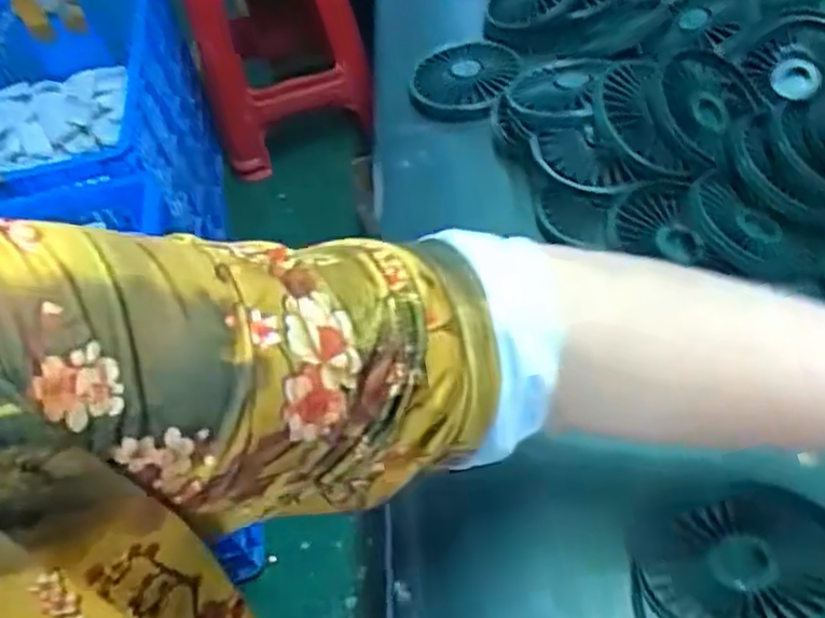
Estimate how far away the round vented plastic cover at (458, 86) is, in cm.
58.2
